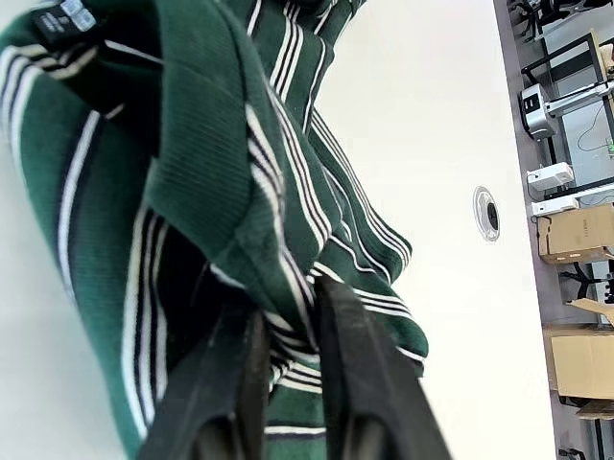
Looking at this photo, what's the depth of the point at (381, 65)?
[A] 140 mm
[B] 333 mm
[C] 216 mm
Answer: [C] 216 mm
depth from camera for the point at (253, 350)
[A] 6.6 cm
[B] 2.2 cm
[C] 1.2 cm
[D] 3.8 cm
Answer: [A] 6.6 cm
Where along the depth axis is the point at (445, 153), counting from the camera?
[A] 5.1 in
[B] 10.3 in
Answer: [B] 10.3 in
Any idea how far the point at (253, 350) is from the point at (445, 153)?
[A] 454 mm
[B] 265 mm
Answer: [B] 265 mm
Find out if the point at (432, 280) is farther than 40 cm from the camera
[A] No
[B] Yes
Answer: [A] No
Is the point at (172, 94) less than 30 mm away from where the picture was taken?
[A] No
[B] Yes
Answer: [A] No
